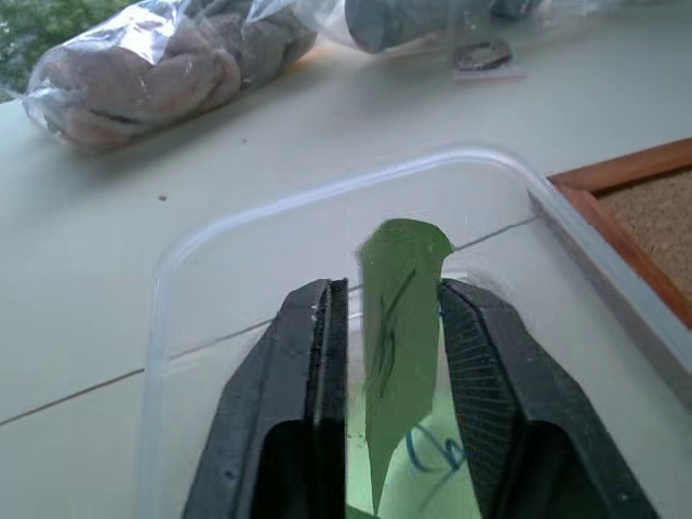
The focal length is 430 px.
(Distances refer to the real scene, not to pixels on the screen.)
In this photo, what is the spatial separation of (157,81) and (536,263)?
319mm

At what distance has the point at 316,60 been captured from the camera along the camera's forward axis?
0.40m

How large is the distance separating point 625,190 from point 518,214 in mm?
56

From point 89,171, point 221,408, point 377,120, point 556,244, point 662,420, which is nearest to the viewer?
point 221,408

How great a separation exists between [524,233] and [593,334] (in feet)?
0.20

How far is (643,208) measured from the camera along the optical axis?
0.20m

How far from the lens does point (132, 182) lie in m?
0.32

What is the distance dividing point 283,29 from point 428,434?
0.36m

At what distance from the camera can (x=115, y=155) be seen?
35.2cm

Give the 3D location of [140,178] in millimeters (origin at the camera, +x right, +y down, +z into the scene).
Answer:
(-157, -64, 321)

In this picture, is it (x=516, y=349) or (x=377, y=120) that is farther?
(x=377, y=120)

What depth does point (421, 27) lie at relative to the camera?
32.6 centimetres

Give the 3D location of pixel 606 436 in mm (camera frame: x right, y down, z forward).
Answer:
(37, 25, 60)

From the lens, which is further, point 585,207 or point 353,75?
point 353,75

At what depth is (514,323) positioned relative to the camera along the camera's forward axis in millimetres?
74

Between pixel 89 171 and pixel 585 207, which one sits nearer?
pixel 585 207

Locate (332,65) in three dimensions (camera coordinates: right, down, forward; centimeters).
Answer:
(-1.3, -18.0, 38.4)

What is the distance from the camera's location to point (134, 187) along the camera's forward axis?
315mm

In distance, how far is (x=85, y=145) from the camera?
36.0cm

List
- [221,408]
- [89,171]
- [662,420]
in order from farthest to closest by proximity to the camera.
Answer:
[89,171] > [662,420] > [221,408]

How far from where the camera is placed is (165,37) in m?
0.34

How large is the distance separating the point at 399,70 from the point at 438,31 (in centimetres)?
4.1

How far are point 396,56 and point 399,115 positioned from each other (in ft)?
0.33
